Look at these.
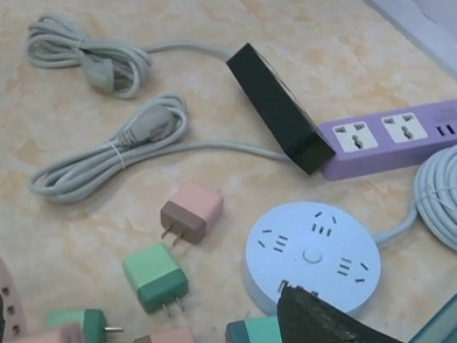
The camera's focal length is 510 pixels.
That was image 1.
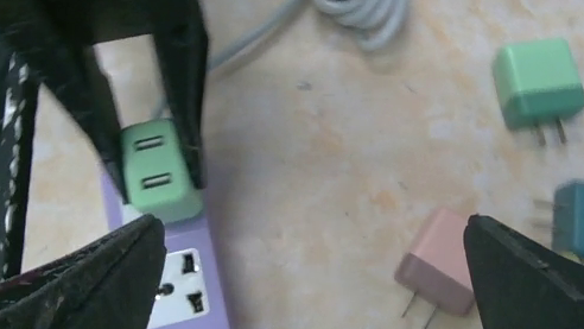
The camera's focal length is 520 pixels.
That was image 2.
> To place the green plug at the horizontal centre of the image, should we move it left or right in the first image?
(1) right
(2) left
(1) right
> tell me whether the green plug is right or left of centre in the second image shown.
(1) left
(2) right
(1) left
